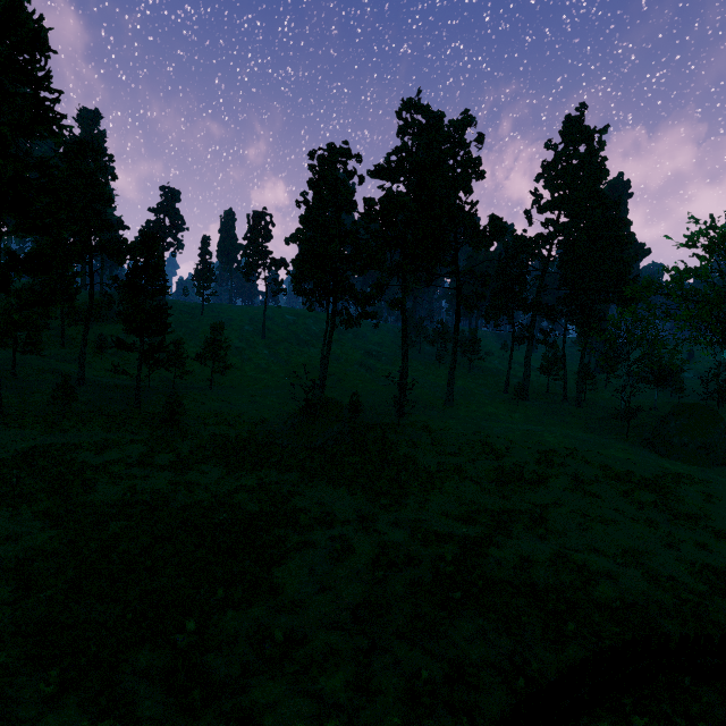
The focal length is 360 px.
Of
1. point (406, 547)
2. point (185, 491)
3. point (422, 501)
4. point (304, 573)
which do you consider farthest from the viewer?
point (422, 501)

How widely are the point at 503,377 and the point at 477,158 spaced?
39.7 m

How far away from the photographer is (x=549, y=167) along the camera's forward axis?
184 ft

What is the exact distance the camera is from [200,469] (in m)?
22.7

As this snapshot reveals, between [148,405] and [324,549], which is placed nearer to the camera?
[324,549]

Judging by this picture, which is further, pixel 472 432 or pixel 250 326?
pixel 250 326

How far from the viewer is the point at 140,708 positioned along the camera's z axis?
7746 millimetres

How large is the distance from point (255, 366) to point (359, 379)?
57.0ft

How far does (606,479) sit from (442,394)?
2862cm

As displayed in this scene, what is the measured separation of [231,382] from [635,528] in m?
48.0

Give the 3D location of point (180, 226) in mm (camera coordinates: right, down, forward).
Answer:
(-36144, -27136, 72062)

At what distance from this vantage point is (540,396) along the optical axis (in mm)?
60688

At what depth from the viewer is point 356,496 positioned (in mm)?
21281

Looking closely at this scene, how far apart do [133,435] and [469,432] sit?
3031cm

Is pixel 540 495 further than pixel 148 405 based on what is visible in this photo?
No

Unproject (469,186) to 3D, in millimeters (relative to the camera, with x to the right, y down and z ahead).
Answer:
(12966, -21563, 44375)

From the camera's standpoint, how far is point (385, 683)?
8031 mm

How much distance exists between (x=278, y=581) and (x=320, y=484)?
407 inches

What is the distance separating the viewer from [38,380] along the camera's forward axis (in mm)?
36438

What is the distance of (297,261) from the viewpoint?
37969 mm

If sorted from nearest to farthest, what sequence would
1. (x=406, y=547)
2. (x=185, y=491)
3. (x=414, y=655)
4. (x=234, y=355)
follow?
(x=414, y=655) < (x=406, y=547) < (x=185, y=491) < (x=234, y=355)

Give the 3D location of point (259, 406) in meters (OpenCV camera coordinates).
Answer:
(-12.15, 5.11, 42.50)

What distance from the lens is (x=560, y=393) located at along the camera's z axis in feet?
207
